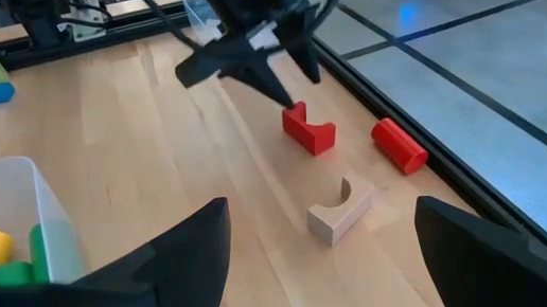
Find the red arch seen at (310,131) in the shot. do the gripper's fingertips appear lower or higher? Lower.
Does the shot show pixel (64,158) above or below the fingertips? Above.
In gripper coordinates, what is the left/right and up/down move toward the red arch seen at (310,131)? Right: 1.3 centimeters, then down: 4.7 centimeters.
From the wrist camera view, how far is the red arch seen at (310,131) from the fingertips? About 26.5 centimeters.
